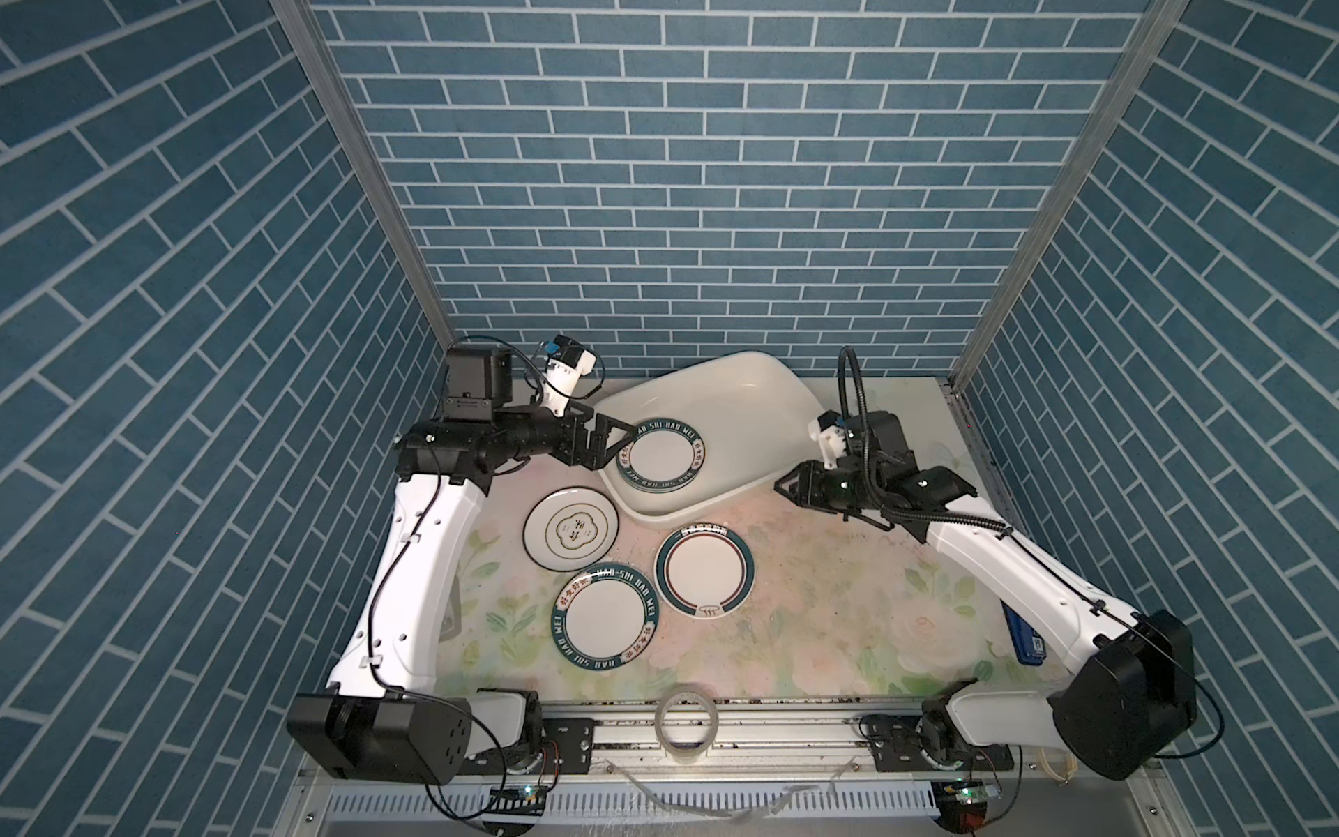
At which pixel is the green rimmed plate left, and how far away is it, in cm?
(604, 615), 86.7 cm
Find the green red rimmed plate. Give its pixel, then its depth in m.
(703, 570), 0.926 m
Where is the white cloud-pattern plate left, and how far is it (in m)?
(567, 529), 0.975 m
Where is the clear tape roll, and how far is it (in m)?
(679, 754), 0.714 m
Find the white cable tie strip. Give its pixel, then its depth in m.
(740, 816), 0.699 m
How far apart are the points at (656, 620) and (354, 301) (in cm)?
73.3
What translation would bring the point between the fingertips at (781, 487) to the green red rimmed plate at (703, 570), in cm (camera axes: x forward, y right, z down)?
11.3, -12.2, 16.3
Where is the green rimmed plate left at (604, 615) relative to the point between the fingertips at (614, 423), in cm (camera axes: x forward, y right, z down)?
16.2, -4.2, 32.3
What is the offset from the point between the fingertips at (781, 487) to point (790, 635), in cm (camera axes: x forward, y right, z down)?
5.1, 2.4, 25.6
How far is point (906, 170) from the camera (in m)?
0.891
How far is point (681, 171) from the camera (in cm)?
89.1
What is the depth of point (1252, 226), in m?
0.611
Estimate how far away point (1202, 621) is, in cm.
67.6
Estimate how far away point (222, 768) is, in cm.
61.2
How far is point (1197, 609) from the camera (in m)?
0.682
